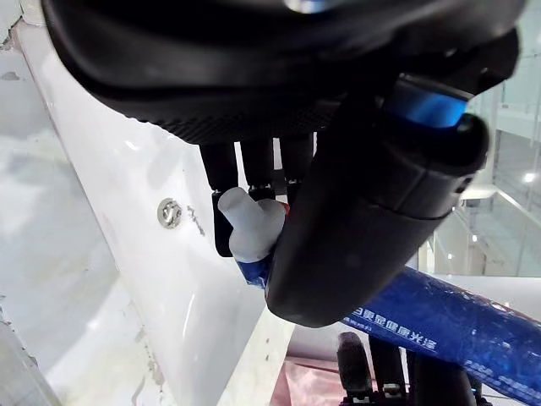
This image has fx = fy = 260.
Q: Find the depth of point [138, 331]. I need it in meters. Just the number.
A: 0.25
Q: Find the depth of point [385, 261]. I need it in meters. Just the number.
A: 0.05
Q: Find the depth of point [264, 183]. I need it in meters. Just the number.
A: 0.13
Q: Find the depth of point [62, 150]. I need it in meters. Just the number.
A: 0.19
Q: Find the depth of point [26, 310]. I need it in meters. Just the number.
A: 0.16
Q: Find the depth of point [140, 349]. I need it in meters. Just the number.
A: 0.25
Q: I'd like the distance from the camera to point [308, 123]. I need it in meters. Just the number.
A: 0.07
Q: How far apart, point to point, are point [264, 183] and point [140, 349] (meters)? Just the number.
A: 0.23
